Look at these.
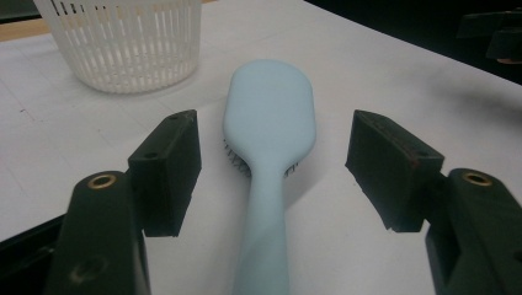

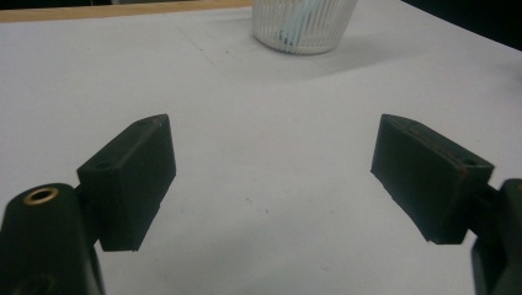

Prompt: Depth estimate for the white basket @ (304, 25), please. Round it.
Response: about 12 inches

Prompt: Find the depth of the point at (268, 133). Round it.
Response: about 9 inches

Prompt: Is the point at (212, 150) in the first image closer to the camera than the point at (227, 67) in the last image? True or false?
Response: true

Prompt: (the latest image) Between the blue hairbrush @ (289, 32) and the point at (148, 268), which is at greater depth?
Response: the blue hairbrush @ (289, 32)

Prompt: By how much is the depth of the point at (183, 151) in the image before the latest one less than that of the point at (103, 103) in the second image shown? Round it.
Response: 5 inches

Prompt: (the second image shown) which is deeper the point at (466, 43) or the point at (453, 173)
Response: the point at (466, 43)

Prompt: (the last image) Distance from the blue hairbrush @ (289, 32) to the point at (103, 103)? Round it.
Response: about 8 inches

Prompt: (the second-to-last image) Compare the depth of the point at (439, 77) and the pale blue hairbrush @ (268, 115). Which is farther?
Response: the point at (439, 77)

